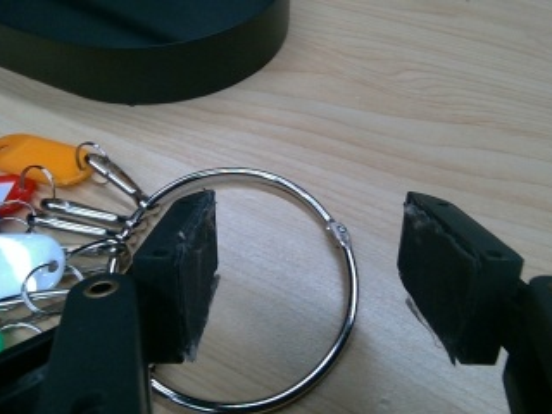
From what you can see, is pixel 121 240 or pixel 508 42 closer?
pixel 121 240

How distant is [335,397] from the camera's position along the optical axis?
11.3 centimetres

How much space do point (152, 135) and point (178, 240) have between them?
10.8 cm

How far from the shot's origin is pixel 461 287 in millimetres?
74

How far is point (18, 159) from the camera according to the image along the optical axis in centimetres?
15.4

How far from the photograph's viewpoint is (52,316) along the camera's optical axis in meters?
0.119

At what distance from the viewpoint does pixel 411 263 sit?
3.73 inches

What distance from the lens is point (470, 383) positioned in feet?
0.379

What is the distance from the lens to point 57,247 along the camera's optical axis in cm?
12.3

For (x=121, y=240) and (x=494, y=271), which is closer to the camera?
(x=494, y=271)

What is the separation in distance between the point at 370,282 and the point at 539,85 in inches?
6.12

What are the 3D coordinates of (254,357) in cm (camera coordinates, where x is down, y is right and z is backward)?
(4.8, -0.7, -11.8)

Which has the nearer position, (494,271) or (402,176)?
(494,271)

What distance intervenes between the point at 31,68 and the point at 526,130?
0.786ft

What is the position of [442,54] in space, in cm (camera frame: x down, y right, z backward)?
(-8.6, 9.4, -21.0)

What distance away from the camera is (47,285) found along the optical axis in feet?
0.386

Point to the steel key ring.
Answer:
(342, 233)

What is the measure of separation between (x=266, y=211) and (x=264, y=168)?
22mm
